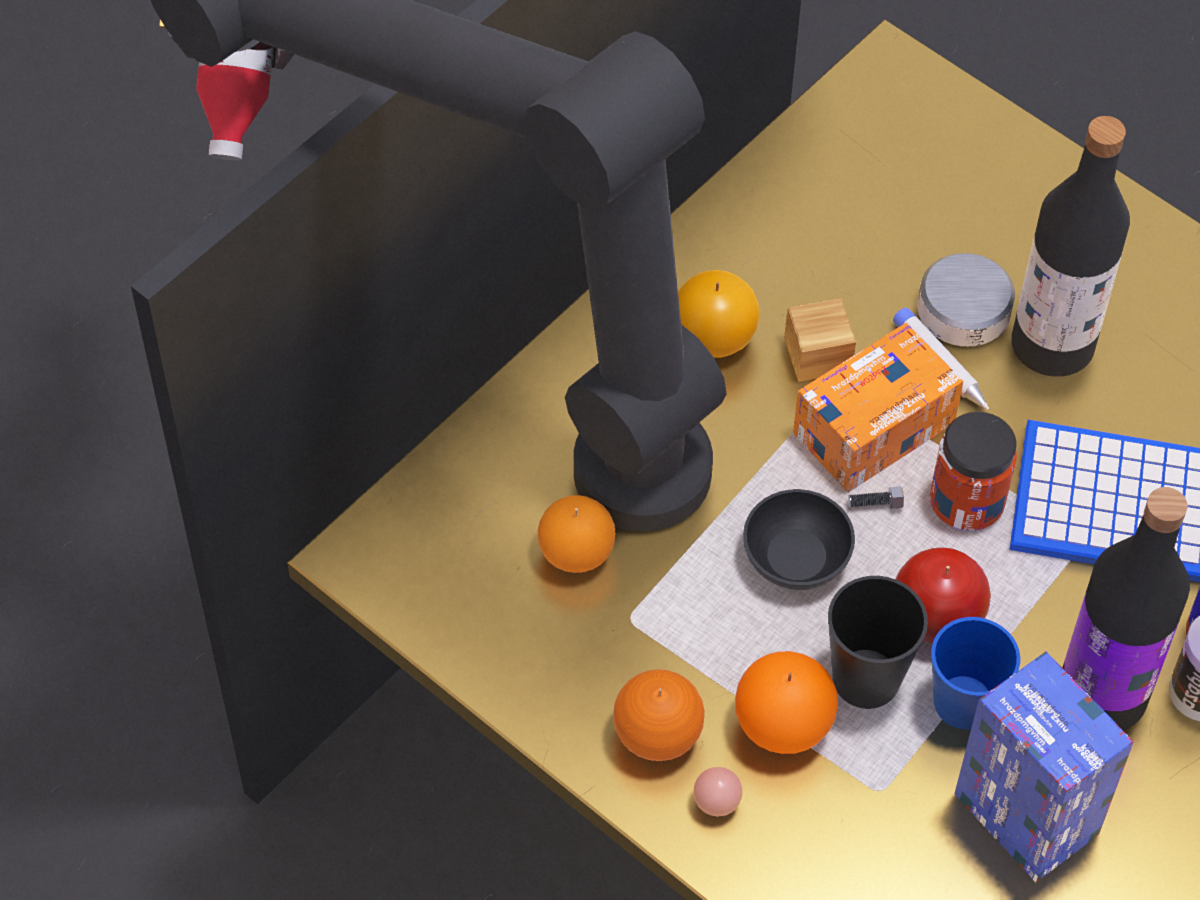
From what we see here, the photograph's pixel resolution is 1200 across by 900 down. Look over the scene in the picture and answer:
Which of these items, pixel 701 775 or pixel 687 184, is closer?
pixel 701 775

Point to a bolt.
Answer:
(879, 498)

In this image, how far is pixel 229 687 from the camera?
2745 mm

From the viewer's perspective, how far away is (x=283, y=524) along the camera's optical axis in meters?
2.615

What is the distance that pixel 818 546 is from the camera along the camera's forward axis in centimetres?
241.5

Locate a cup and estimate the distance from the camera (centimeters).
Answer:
[876, 634], 234.2 centimeters

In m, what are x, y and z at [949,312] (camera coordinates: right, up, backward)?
(0.312, 0.123, -2.512)

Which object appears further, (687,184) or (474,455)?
(687,184)

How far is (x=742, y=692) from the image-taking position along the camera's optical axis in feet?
7.474

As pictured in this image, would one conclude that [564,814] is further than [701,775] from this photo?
Yes

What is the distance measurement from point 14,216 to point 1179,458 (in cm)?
154.6

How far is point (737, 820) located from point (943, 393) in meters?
0.420

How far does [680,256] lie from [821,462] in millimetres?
256

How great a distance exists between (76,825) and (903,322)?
105.1 cm

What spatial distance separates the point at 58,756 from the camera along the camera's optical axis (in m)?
2.988

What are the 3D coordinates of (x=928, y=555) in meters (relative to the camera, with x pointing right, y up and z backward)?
(0.273, -0.088, -2.336)

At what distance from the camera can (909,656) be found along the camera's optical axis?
2.253m

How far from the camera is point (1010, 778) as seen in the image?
218.5 cm

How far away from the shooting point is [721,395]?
235.0 centimetres
